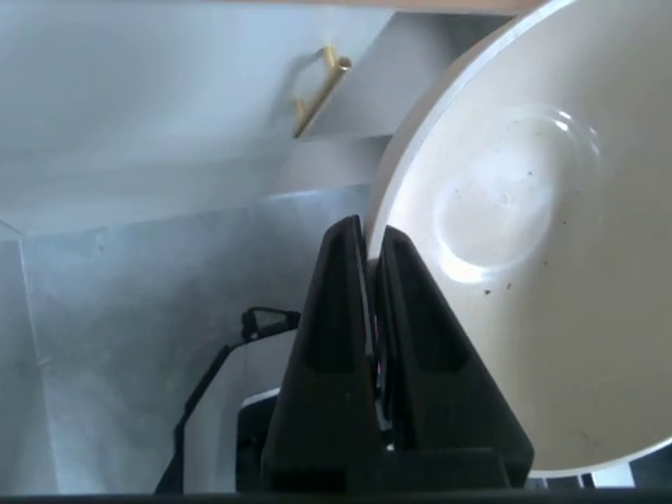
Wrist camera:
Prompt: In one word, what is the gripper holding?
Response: Bowl

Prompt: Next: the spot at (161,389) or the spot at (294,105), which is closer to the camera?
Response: spot at (294,105)

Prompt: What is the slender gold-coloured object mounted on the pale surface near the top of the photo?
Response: It is a handle, of the kind fitted to a drawer or cabinet.

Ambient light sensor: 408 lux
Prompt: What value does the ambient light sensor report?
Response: 408 lux

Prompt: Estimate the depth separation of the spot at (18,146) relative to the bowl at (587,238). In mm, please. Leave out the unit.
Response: 207

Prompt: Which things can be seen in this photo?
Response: The photo shows a cream-coloured bowl, a black gripper, a brass-coloured handle on a pale cabinet front, and a grey tiled floor.

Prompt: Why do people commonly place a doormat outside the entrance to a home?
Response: A doormat allows people to wipe dirt and moisture from their shoes before they enter.

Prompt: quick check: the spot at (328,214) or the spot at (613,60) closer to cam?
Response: spot at (613,60)

